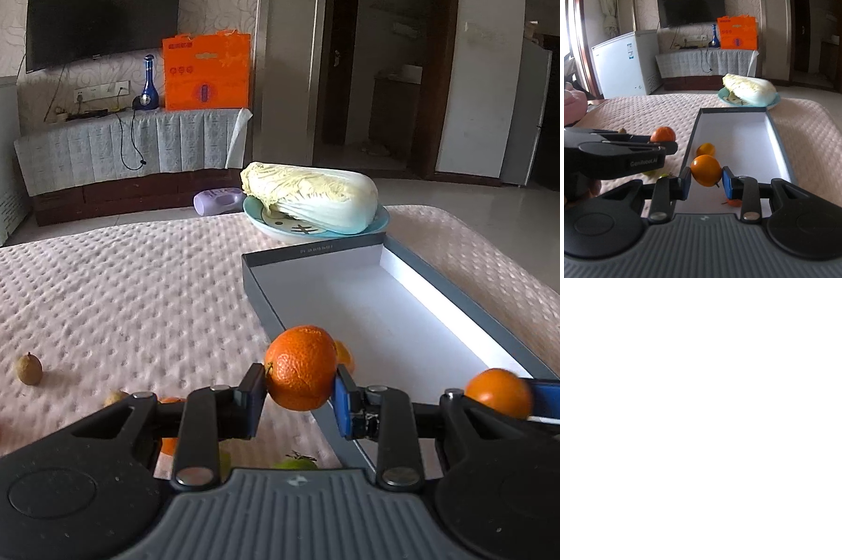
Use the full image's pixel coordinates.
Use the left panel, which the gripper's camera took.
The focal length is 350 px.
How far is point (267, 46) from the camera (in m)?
1.656
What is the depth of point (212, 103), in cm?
145.6
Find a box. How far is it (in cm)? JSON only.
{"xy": [464, 297], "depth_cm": 30.2}
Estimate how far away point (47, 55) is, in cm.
121.4
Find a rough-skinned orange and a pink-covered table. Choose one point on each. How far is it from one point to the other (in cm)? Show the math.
Rough-skinned orange: pixel (301, 368), depth: about 13.7 cm
Pink-covered table: pixel (113, 287), depth: about 34.6 cm
Gap in the image plane: about 20.7 cm
Depth gap = 34.6 - 13.7 = 20.9 cm
Straight-line distance = sqrt(gap in the image plane^2 + depth gap^2) = sqrt(20.7^2 + 20.9^2) = 29.4 cm
